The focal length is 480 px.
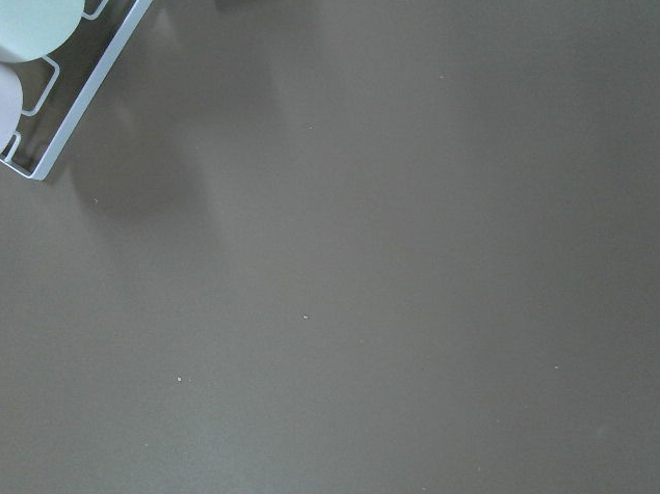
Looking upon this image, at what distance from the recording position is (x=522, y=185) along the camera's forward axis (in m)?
0.35

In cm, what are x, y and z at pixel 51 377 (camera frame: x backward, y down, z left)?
(-38.6, 10.4, 22.3)

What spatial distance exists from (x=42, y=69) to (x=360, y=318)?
1.026 ft

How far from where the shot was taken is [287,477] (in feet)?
1.22

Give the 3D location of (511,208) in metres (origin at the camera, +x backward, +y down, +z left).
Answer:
(-0.355, -0.029, -0.133)

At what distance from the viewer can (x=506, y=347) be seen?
1.171ft

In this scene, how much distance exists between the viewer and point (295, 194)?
367 millimetres

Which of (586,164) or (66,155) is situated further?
(66,155)

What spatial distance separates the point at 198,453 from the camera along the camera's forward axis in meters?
0.38

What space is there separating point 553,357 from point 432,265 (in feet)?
0.36

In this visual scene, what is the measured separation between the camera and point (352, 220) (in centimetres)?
36.4

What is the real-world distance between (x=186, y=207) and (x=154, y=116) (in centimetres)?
7.4

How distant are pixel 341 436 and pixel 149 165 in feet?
0.84

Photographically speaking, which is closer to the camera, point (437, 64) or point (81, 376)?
point (437, 64)

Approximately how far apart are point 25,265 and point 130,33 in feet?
0.66

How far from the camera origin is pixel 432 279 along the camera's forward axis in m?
0.36

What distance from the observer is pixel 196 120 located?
0.37 m

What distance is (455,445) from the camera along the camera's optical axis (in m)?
0.36

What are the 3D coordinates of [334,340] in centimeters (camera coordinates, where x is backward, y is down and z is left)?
(-36.7, 7.1, -0.3)

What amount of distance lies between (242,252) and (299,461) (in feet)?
0.55

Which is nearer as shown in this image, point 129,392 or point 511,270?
point 511,270
